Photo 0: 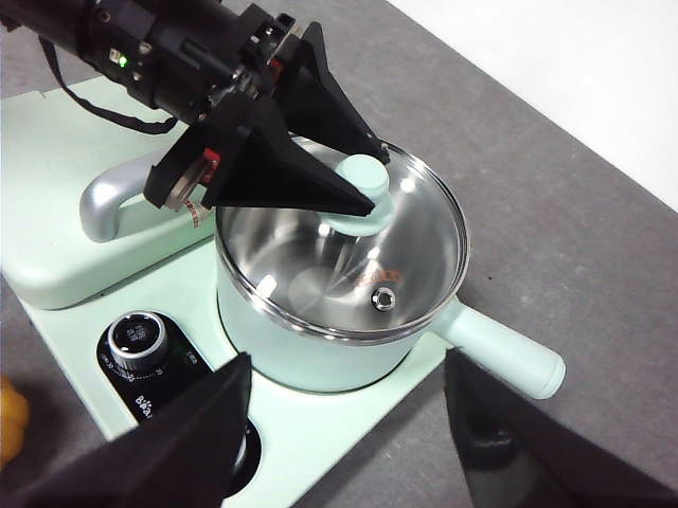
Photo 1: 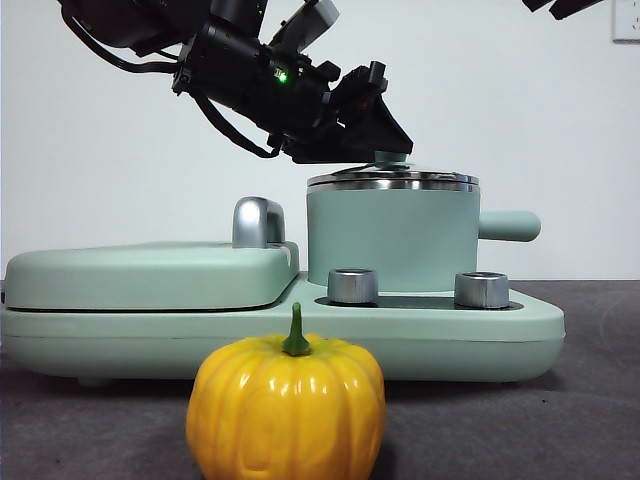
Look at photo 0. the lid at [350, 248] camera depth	31.6cm
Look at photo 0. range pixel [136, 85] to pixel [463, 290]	33.8cm
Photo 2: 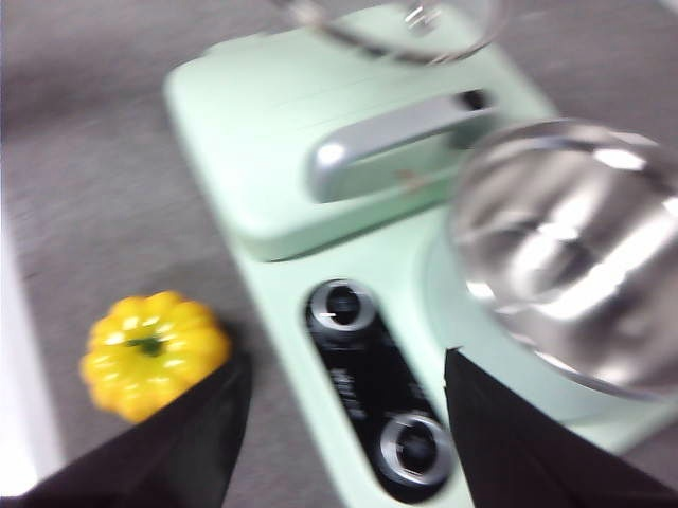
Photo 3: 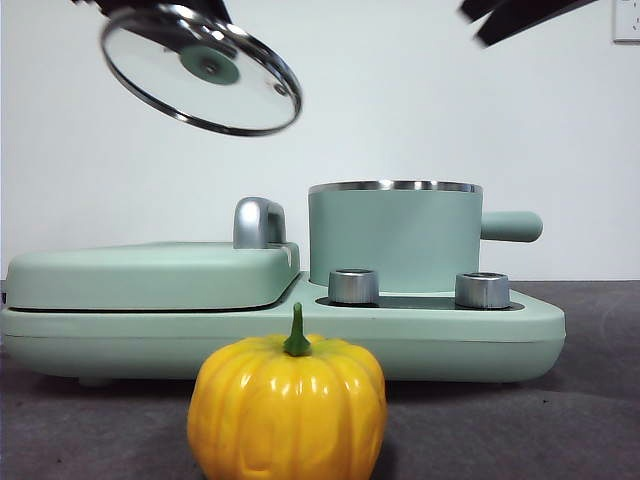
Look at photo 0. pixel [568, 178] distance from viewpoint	59.6cm
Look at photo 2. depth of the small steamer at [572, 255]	29.2cm
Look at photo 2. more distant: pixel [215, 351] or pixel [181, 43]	pixel [181, 43]
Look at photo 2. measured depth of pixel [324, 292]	28.6cm
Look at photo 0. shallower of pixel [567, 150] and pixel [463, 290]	pixel [463, 290]
